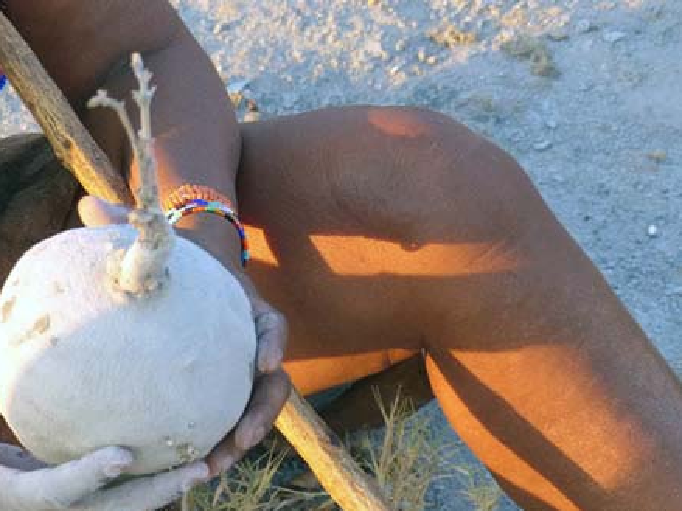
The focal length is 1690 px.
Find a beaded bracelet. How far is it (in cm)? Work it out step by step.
Pixel: (204, 205)
Edges: (173, 191), (247, 238)
Size in the image = sqrt((247 - 173)^2 + (238 - 191)^2) = 88 px
Real size: about 4.9 cm
Distance = focal length * real size / size in the image = 1690 * 4.9 / 88 = 94.1 cm
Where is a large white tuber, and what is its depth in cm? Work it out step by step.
Pixel: (121, 334)
Edges: (131, 471), (140, 58)
Size in the image = sqrt((140 - 131)^2 + (471 - 58)^2) = 413 px
Real size: about 18.7 cm
Distance = focal length * real size / size in the image = 1690 * 18.7 / 413 = 76.5 cm
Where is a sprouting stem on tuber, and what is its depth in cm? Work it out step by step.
Pixel: (149, 205)
Edges: (134, 56), (146, 292)
Size in the image = sqrt((146 - 134)^2 + (292 - 56)^2) = 236 px
Real size: about 10.0 cm
Distance = focal length * real size / size in the image = 1690 * 10.0 / 236 = 71.6 cm
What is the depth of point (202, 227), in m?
0.927
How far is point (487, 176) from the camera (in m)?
0.970
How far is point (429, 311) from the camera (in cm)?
99.4
